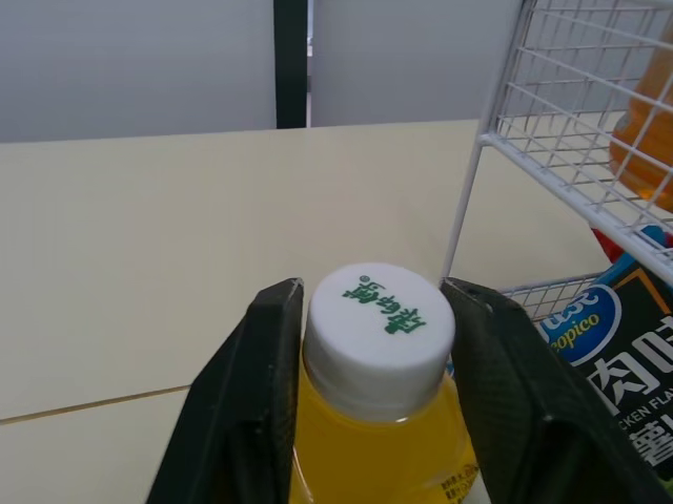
viewer distance to the white cap at <378, 314> = 3.1 inches.
viewer distance to pixel <641, 99> = 4.8 inches.
3D dist the white cap at <378, 314> to pixel <610, 308> = 5.8 inches.
